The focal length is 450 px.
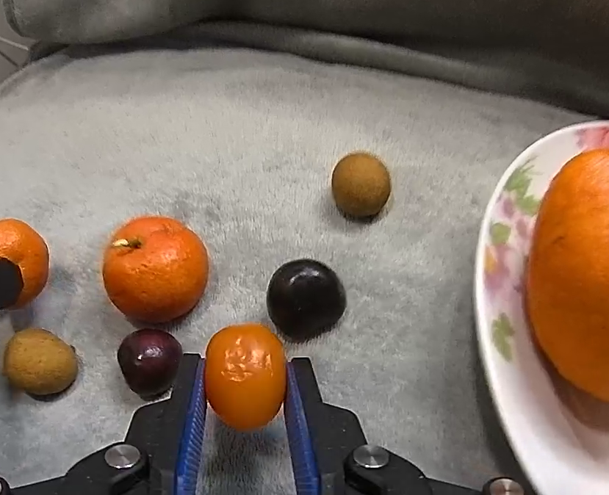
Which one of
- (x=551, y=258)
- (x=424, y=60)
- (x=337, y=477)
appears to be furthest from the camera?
(x=424, y=60)

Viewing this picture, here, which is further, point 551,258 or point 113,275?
point 113,275

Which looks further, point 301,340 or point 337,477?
point 301,340

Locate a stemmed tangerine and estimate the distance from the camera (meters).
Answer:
[156, 270], 0.150 meters

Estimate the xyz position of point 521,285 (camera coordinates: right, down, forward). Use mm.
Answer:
(71, 12, 134)

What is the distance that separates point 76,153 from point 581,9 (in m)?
0.290

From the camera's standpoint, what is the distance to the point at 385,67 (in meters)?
0.253

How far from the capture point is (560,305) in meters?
0.106

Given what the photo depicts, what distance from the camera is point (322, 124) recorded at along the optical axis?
0.735 ft

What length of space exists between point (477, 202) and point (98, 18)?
29.7 centimetres

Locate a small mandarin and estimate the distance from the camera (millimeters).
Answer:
(245, 375), 108 millimeters

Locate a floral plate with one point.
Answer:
(603, 489)

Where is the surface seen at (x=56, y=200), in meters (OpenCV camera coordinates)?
(-0.134, -0.026, 0.219)

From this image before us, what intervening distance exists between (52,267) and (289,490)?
0.148 meters

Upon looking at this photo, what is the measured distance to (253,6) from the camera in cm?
26.3

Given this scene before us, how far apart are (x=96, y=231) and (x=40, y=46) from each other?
0.255 metres

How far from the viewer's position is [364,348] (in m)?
0.151

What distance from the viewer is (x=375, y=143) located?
211 millimetres

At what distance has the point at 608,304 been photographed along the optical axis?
9.2cm

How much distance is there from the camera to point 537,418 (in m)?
0.107
